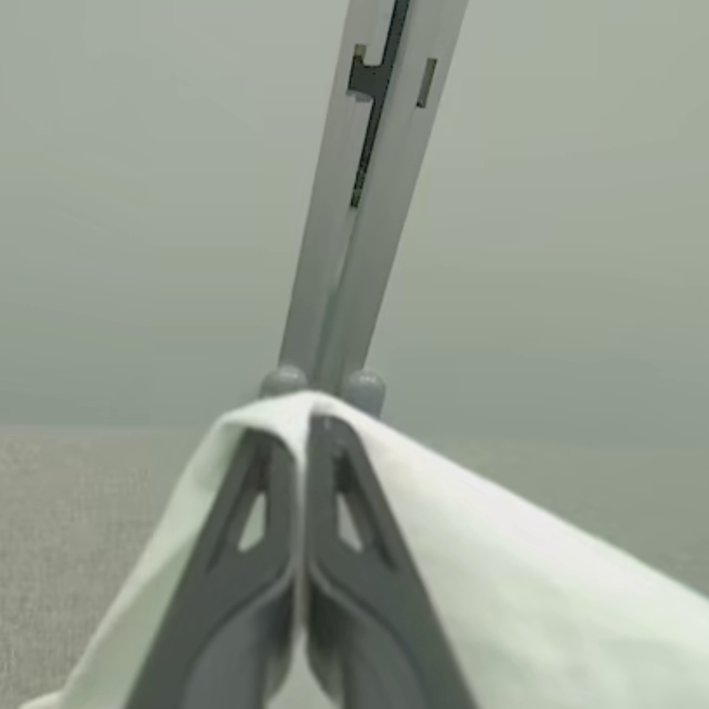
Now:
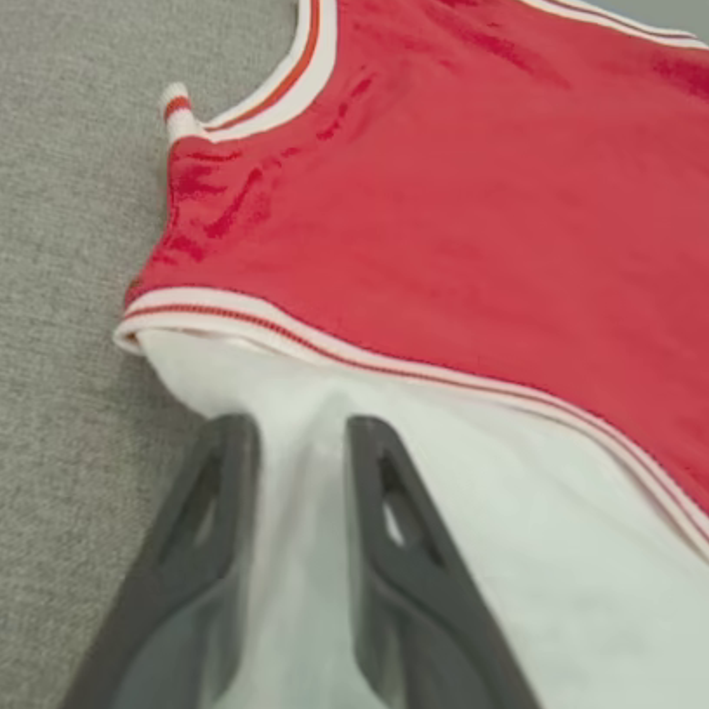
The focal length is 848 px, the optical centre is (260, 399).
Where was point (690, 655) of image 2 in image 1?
out of view
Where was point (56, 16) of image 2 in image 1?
out of view
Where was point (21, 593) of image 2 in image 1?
out of view
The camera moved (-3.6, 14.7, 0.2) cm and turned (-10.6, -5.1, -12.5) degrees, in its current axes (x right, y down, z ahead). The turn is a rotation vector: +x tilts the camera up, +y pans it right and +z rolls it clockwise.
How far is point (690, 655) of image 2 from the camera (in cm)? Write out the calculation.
In image 1: out of view, so can't triangulate
Depth by eye: about 13.9 cm
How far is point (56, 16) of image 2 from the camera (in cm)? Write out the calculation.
In image 1: out of view, so can't triangulate
Depth by eye: about 25.6 cm
